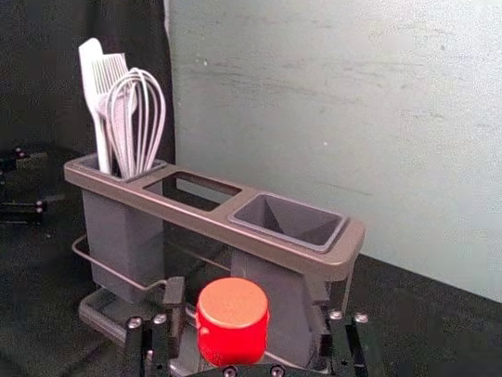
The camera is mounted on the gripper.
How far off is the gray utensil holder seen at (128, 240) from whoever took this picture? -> 11.8 inches
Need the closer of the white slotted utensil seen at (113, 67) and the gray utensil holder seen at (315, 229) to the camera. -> The gray utensil holder
